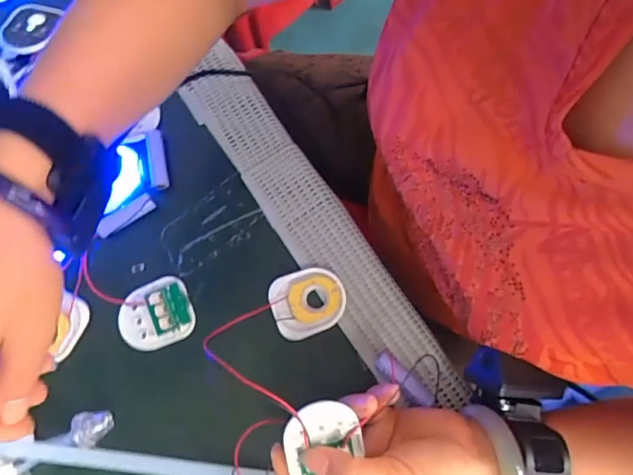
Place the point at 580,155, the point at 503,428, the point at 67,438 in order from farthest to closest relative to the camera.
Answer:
the point at 67,438, the point at 503,428, the point at 580,155

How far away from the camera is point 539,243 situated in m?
0.278

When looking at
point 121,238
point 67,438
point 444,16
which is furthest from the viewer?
point 121,238

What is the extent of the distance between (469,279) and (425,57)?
0.457 ft

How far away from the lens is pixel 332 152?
64.5 centimetres

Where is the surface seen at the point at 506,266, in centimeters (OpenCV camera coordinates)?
(11.4, 1.7, 29.6)

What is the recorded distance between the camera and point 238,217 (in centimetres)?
41.2

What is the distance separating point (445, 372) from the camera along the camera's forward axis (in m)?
0.371

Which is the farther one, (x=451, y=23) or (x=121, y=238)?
(x=121, y=238)

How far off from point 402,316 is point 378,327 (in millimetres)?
21

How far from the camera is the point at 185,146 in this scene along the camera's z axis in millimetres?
427

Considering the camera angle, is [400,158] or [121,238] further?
[121,238]

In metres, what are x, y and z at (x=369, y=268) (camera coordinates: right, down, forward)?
(0.043, 0.025, 0.395)

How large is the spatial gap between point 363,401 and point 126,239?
0.769 ft

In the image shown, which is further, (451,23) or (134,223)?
(134,223)

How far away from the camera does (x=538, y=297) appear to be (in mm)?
279

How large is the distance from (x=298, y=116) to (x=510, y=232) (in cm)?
41.5

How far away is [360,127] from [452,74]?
36.6cm

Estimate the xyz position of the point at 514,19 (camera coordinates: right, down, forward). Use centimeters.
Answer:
(9.9, -10.8, 24.6)

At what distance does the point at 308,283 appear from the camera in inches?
15.16

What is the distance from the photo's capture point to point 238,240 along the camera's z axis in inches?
16.10

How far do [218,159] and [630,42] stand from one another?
0.306 meters

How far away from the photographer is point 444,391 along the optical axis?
1.201ft
